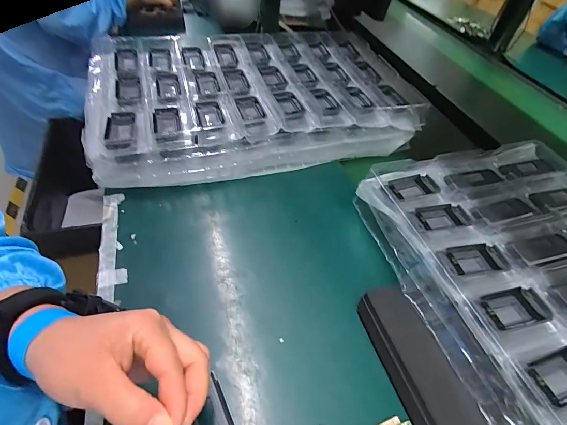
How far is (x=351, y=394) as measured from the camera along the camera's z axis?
0.316 meters

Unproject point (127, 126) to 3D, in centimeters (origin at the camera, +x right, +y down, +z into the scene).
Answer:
(-21.3, -11.7, 45.3)

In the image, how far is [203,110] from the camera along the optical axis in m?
0.498

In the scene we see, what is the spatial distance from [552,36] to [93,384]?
148.0cm

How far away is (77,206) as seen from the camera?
94.8 cm

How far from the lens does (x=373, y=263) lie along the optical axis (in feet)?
1.342

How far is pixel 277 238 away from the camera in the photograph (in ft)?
1.474

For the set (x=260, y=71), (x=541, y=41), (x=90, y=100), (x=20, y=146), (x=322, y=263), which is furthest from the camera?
(x=541, y=41)

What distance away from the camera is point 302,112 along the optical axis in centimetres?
48.9

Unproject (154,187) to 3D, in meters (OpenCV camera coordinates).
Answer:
(-0.185, -0.036, 0.476)

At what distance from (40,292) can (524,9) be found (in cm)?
127.4

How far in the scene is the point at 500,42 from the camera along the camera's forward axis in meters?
0.981

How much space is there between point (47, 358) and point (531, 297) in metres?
0.413

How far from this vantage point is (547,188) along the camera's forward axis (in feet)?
1.472

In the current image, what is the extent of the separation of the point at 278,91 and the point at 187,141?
7.15 inches

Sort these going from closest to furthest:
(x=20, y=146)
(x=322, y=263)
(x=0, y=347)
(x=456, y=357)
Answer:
(x=0, y=347)
(x=456, y=357)
(x=322, y=263)
(x=20, y=146)

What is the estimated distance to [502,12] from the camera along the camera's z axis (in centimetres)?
96.6

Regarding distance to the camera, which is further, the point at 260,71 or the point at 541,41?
the point at 541,41

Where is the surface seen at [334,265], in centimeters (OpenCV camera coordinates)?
(6.5, 6.7, 41.7)

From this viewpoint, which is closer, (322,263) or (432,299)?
(432,299)

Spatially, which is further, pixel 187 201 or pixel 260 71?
pixel 260 71

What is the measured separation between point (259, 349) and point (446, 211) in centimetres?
27.5

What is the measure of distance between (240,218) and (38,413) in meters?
0.291
